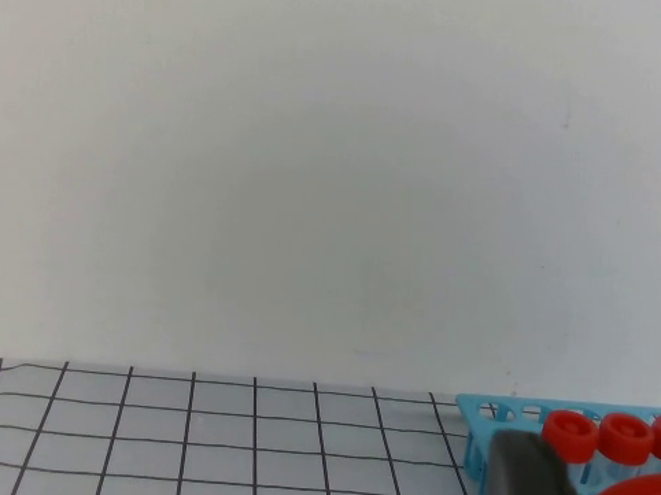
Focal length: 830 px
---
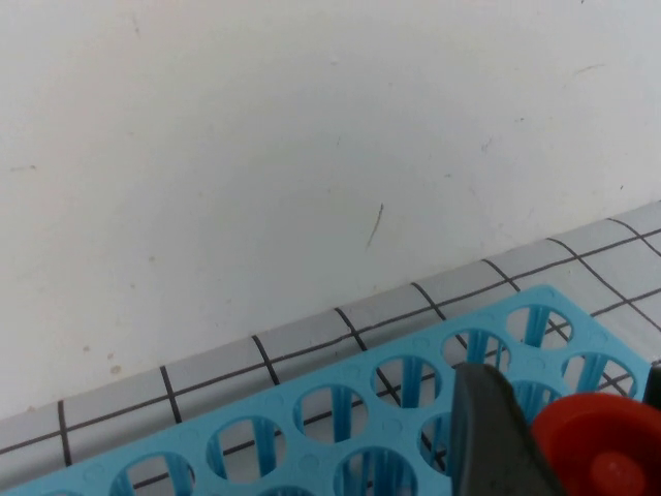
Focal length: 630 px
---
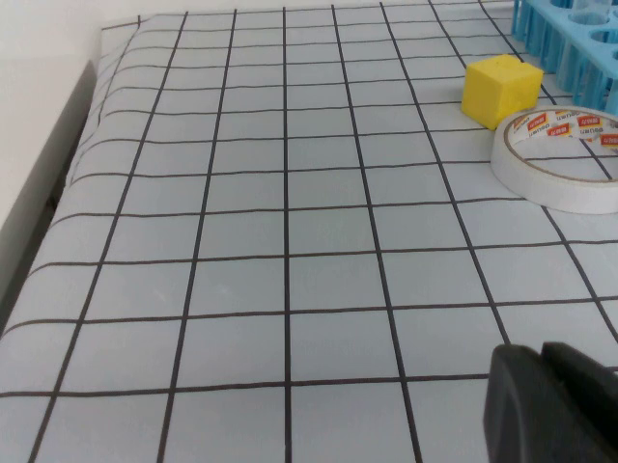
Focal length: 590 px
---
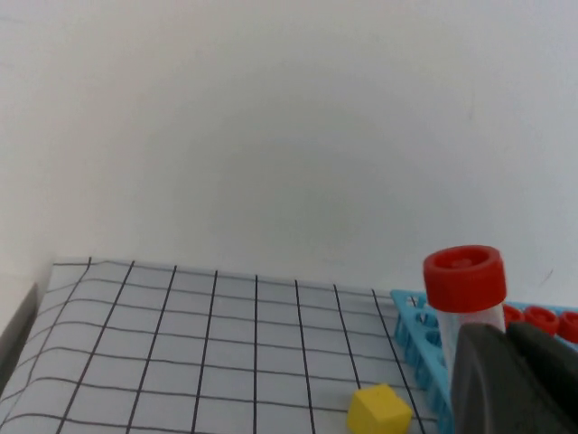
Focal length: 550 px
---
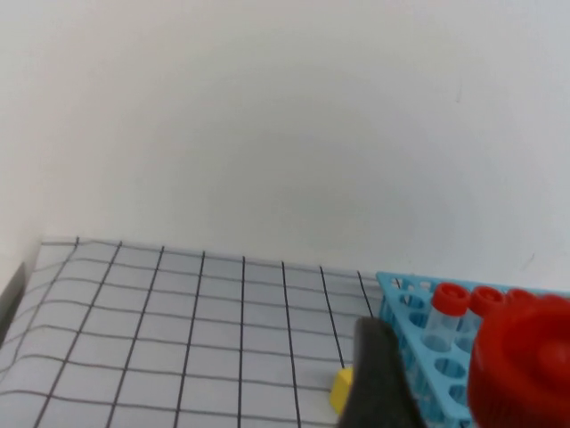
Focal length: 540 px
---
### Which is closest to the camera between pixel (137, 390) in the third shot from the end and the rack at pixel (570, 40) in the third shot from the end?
Pixel (137, 390) in the third shot from the end.

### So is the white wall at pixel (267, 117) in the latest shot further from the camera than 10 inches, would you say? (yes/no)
Yes.

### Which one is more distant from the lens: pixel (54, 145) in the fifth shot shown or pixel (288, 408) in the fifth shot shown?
Pixel (54, 145) in the fifth shot shown.

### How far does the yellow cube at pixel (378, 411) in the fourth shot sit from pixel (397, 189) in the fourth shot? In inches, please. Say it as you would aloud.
Eleven inches.

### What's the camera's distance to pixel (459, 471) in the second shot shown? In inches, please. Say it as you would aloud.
Three inches.

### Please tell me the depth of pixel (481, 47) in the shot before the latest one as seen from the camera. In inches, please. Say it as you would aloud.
Twenty-three inches.

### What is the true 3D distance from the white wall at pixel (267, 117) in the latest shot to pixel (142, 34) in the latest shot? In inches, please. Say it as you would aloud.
Six inches.

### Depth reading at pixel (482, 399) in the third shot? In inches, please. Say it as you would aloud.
Ten inches.

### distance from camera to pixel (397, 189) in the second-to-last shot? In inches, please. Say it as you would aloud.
Twenty-six inches.

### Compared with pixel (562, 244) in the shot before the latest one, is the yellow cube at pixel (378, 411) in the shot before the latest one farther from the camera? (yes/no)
No.

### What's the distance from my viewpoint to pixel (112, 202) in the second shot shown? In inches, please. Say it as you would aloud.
Twelve inches.

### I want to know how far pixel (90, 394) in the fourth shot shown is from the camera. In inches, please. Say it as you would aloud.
Eighteen inches.

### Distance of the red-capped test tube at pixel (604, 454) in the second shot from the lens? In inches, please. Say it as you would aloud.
Five inches.

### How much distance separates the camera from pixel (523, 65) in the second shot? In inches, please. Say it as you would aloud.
Fourteen inches.

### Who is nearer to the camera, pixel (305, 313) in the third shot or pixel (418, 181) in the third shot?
Pixel (305, 313) in the third shot.

